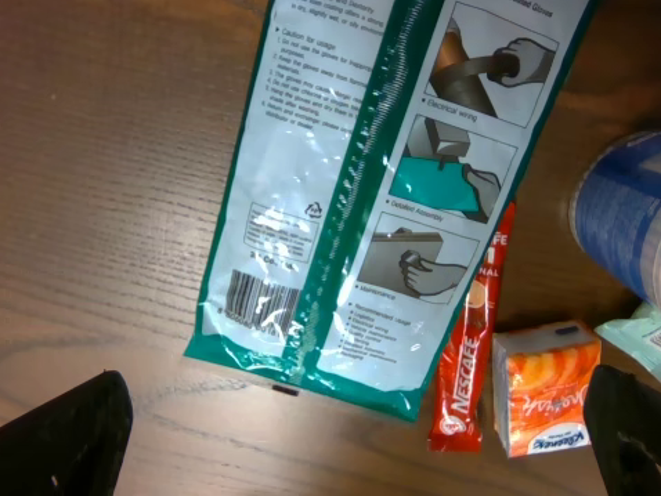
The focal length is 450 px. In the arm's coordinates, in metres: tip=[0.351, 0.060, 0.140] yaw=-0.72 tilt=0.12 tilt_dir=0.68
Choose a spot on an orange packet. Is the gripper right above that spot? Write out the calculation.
Orange packet: at (545, 357)
Where the gripper would land: (346, 235)
Offset right in the picture: about 0.105 m
Offset up in the picture: about -0.064 m
Picture right, in the arm's axes = (cos(yaw), sin(yaw)) = (cos(-0.72), sin(-0.72)) = (0.752, -0.659)
Picture up, in the arm's axes = (-sin(yaw), cos(yaw)) = (0.659, 0.752)
Move = offset right * picture right + offset up * picture up = 0.105 * (0.752, -0.659) + (-0.064) * (0.659, 0.752) = (0.037, -0.117) m
Goal = tip + move = (0.351, 0.060) + (0.037, -0.117) = (0.388, -0.057) m
Distance to move = sqrt(0.037^2 + (-0.117)^2) = 0.123 m
Lined up (within 0.02 m)? 0.123 >= 0.02, so no
